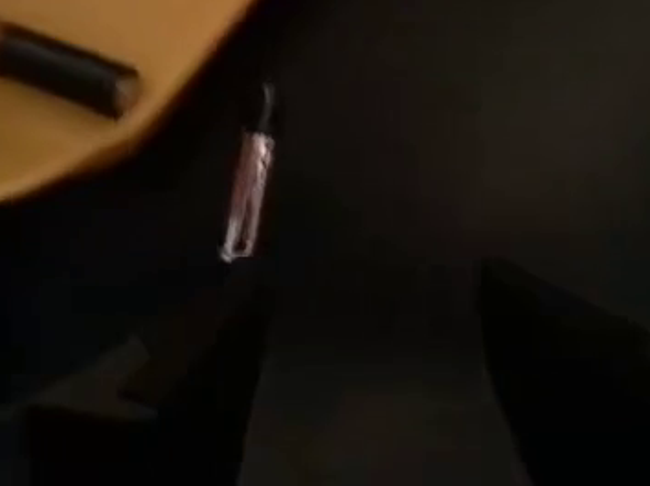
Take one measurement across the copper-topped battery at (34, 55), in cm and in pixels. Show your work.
Physical size: about 1.2 cm
Edges: (25, 84), (41, 35)
Size in pixels = sqrt((41 - 25)^2 + (84 - 35)^2) = 52 px
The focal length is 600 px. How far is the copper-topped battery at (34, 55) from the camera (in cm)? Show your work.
Distance = focal length * physical size / size in pixels = 600 * 1.2 / 52 = 13.8 cm
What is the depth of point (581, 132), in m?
0.15
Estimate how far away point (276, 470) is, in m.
0.15
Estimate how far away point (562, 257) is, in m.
0.15
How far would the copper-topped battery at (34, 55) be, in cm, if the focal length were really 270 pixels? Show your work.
Distance = focal length * physical size / size in pixels = 270 * 1.2 / 52 = 6.2 cm
